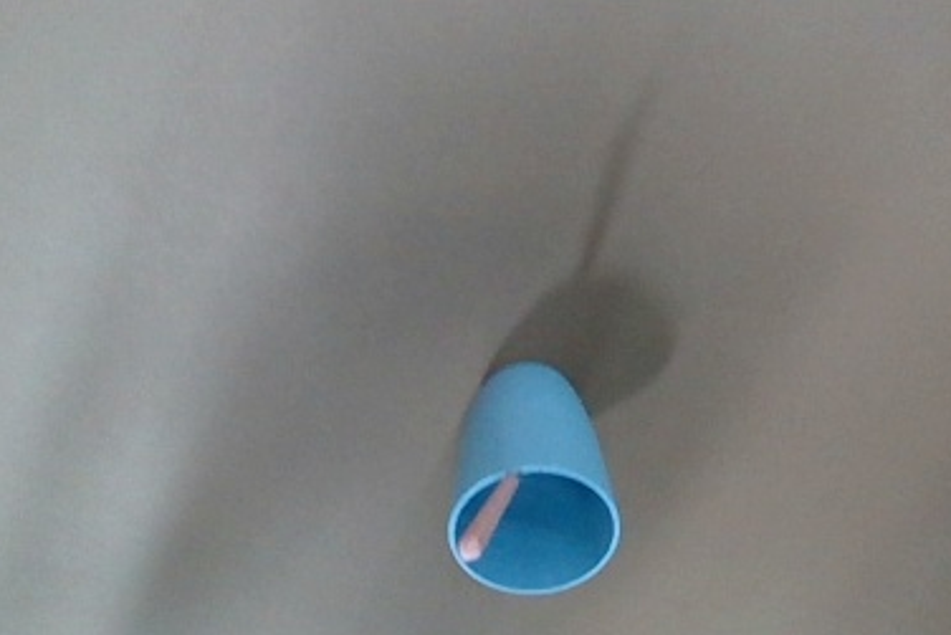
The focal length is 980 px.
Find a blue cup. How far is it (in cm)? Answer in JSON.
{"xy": [529, 428], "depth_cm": 45.2}
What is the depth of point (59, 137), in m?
0.436
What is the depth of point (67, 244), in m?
0.461
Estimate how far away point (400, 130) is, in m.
0.454
